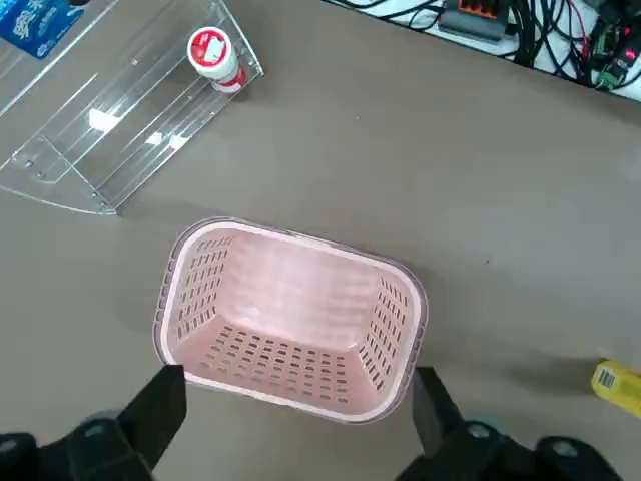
Prompt: How far does the TCP still need to travel forward to reach the level of the blue packet, in mm?
Response: Looks like 220mm.

Prompt: How far is the blue packet displaced sideways from the gripper fingers, in mm?
Response: Just about 256mm to the left.

Prompt: From the end effector's own viewpoint, up or down to point at the blue packet?
Response: Up, in the image.

